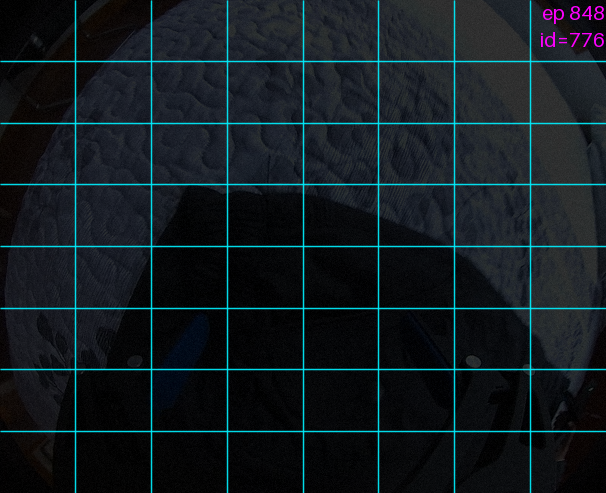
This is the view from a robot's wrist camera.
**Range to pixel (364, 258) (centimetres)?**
12.8 centimeters

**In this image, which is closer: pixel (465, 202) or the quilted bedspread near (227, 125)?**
The quilted bedspread near (227, 125)

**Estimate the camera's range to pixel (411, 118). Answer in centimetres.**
14.5 centimeters

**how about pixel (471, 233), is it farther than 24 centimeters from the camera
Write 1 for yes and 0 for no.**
0

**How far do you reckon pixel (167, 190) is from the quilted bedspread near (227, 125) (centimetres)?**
5.2 centimeters

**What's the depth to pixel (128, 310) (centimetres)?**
10.4 centimeters

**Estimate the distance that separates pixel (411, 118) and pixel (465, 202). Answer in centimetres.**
7.8 centimeters

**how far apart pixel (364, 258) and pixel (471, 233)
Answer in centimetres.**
10.2 centimeters

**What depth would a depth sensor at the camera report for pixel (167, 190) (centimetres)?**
11.1 centimeters

